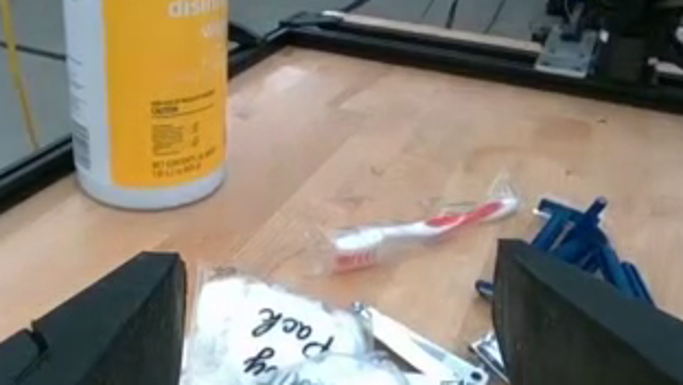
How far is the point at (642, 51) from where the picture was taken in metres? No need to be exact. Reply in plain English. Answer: I'd say 0.72m.
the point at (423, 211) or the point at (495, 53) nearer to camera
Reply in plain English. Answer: It's the point at (423, 211).
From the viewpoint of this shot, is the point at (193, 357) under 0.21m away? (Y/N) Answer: N
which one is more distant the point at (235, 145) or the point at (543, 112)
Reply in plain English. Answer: That's the point at (543, 112).
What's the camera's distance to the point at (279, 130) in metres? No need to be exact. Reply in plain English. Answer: I'd estimate 0.62m.
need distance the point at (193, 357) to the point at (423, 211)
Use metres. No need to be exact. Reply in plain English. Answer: Best guess: 0.26m.
